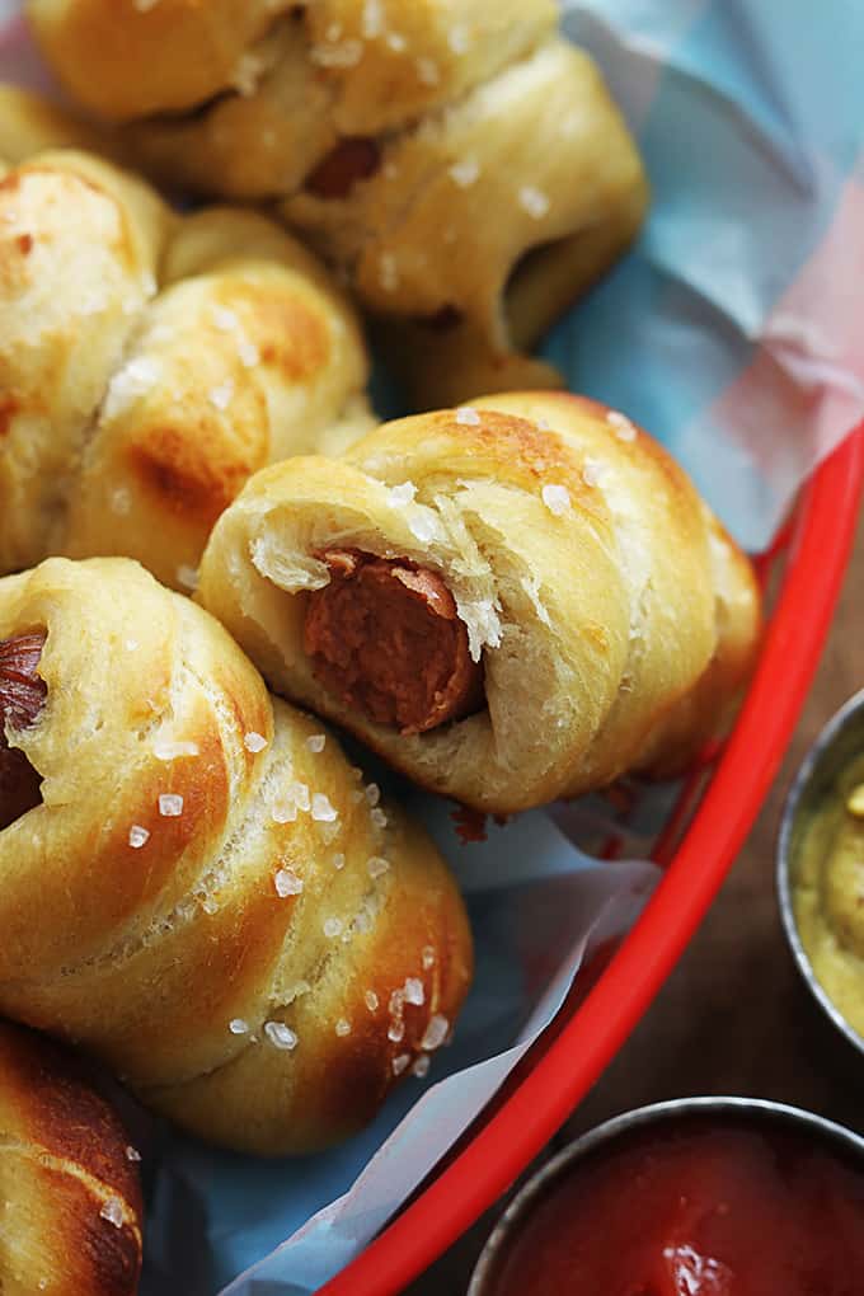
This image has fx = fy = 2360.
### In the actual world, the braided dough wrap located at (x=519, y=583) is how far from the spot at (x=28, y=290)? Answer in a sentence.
It's about 8.7 cm.

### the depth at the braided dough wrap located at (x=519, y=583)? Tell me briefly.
30.8 cm.

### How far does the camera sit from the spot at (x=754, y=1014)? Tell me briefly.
Maybe 38.8 cm.

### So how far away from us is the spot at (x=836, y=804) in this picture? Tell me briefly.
About 37.8 cm from the camera.

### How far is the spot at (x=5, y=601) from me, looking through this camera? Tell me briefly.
Maybe 31.8 cm.

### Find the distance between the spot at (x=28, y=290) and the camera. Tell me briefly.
Somewhere near 33.8 cm.

